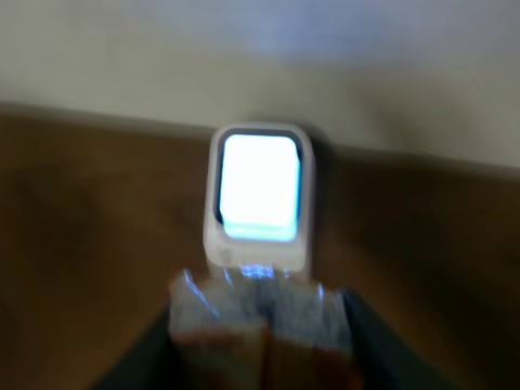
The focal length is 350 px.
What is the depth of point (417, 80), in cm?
28.8
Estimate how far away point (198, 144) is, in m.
0.406
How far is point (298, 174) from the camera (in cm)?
29.2
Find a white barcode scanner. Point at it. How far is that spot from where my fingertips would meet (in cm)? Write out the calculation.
Where the fingertips would meet: at (256, 322), depth ≈ 9.5 cm
White barcode scanner: at (258, 202), depth ≈ 29.2 cm
Ahead = object depth - fingertip depth = 29.2 - 9.5 = 19.7 cm
Right of the fingertips ≈ 0.1 cm
Down from the fingertips ≈ -2.8 cm
Distance = √(ahead² + right² + down²) = √(19.7² + 0.1² + (-2.8)²) = 19.9 cm
